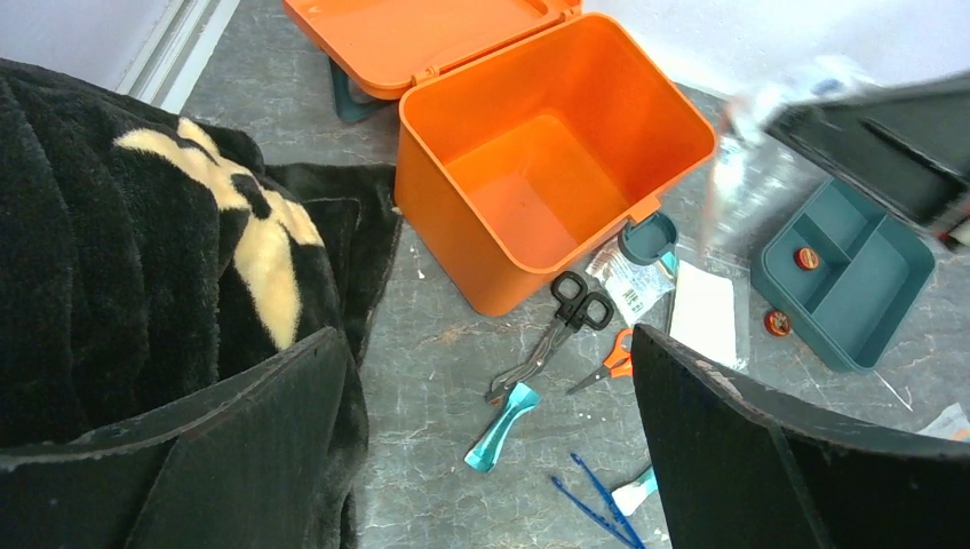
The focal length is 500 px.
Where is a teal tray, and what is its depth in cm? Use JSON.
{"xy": [847, 300], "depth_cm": 53.3}
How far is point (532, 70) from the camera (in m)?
0.42
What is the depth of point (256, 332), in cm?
21.7
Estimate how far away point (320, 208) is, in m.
0.40
